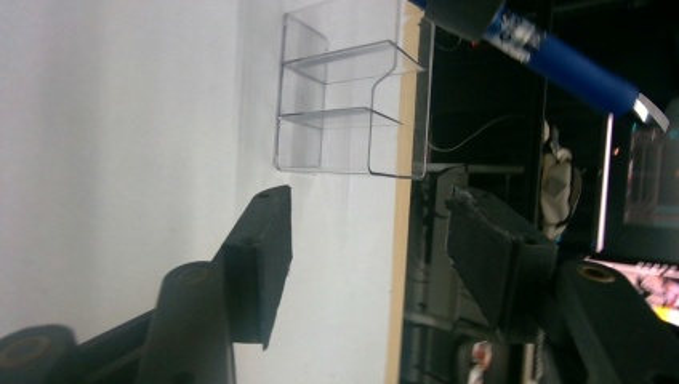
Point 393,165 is 0.079m above the tabletop.
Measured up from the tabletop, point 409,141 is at 0.089m.
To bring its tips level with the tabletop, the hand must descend 0.144m.
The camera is 0.201m above the tabletop.
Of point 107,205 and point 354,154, point 107,205 is lower.
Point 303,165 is 0.029m above the tabletop.
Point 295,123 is 0.019m above the tabletop.
